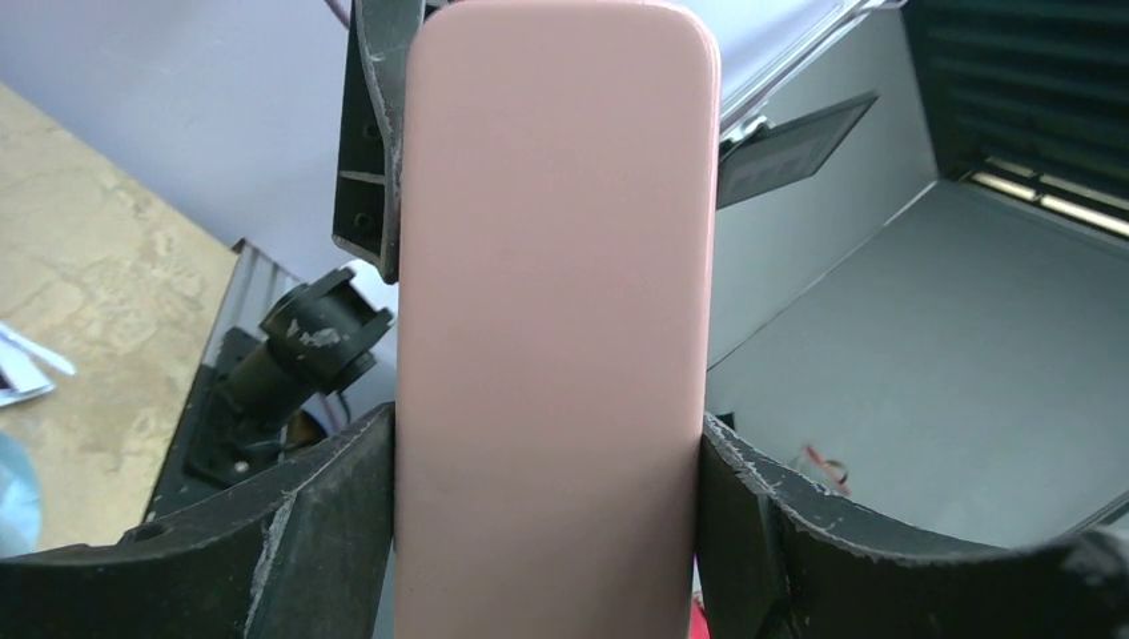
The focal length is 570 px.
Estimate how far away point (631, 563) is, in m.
0.128
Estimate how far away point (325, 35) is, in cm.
62.1
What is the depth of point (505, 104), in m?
0.118
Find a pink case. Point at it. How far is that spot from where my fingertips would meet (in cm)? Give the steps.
Where the fingertips would meet: pixel (542, 418), depth ≈ 14.8 cm
Pink case: pixel (562, 127), depth ≈ 11.9 cm
Ahead = object depth − fingertip depth = 11.9 − 14.8 = -2.9 cm
Right of the fingertips ≈ 0.6 cm
Down from the fingertips ≈ -6.5 cm
Total distance = √(ahead² + right² + down²) = √((-2.9)² + 0.6² + (-6.5)²) = 7.1 cm
